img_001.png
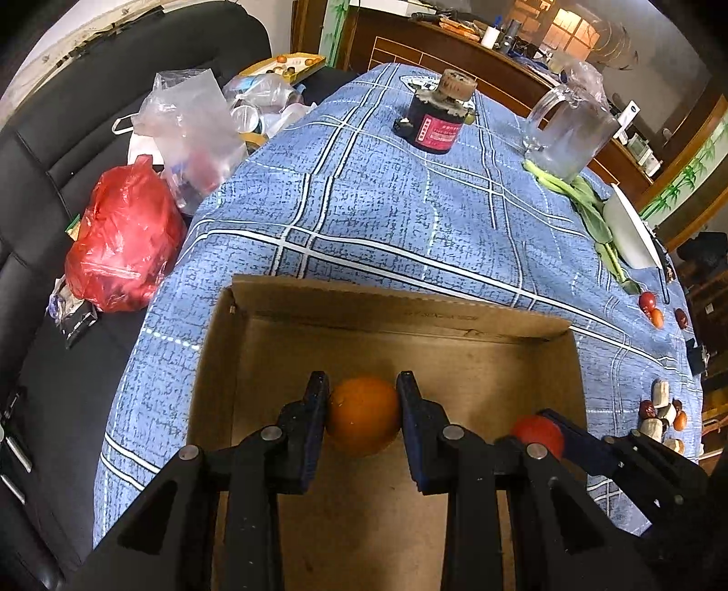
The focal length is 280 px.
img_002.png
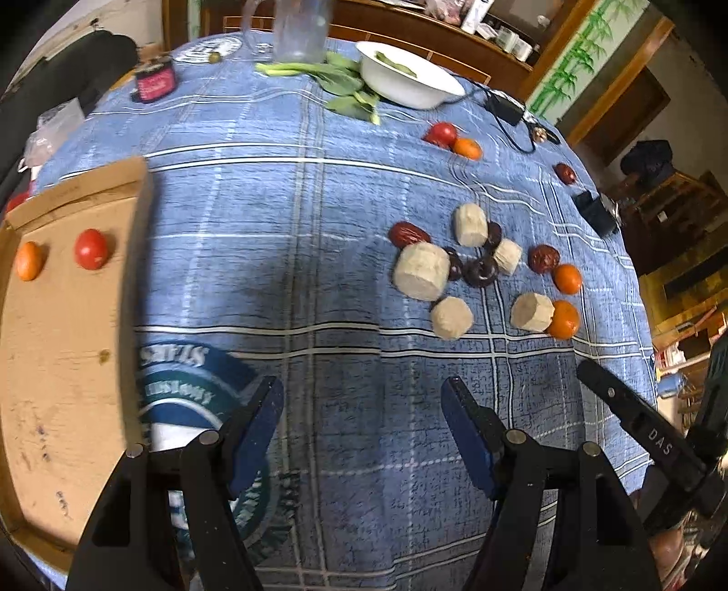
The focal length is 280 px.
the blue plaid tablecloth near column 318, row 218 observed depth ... 196 mm
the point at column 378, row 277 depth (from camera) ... 190 mm
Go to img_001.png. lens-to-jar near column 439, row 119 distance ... 213 mm
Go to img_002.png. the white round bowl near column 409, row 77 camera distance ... 223 mm
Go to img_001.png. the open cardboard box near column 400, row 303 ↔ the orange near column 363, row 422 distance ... 55 mm
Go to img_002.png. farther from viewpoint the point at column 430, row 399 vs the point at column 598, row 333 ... the point at column 598, row 333
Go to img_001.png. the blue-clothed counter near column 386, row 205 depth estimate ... 169 mm
